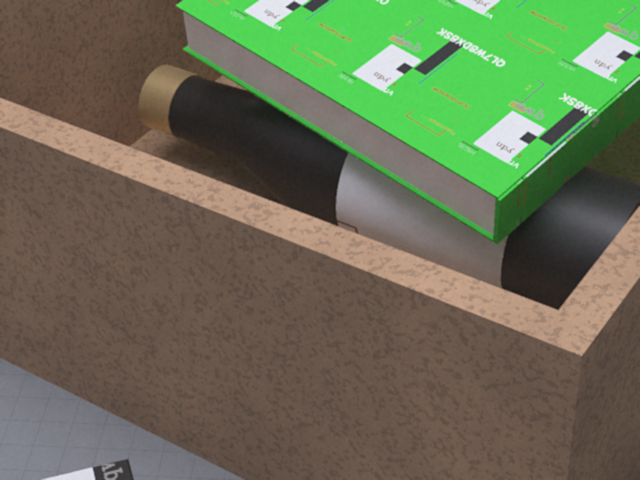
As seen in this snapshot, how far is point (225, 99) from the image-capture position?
0.598m

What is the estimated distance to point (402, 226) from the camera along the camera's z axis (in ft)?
1.776

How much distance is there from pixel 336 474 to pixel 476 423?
0.072 metres

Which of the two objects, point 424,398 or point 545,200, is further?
point 545,200

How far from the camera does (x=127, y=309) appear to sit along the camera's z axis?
1.550 feet

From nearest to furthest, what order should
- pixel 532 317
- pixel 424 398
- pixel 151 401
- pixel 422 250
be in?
pixel 532 317, pixel 424 398, pixel 151 401, pixel 422 250

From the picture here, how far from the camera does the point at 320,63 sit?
21.06 inches

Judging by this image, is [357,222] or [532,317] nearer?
[532,317]

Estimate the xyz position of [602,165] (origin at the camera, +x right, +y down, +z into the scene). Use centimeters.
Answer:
(12.9, -3.4, 62.7)

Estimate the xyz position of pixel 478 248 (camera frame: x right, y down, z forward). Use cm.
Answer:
(6.1, 0.3, 52.5)

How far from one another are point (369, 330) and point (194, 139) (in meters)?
0.227

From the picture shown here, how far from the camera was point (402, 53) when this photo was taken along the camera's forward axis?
0.536m

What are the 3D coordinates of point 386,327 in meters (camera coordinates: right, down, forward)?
(0.019, 0.026, 0.400)

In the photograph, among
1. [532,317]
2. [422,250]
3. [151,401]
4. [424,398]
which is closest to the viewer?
[532,317]

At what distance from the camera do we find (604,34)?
0.538 metres

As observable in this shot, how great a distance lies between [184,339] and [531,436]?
0.428 ft

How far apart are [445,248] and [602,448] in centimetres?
13.7

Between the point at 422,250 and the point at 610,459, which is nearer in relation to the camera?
the point at 610,459

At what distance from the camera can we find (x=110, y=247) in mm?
458

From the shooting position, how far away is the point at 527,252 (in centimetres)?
51.4

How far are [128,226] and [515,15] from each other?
0.636 ft

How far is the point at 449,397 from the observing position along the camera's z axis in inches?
15.80

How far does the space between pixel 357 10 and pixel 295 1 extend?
2.6cm
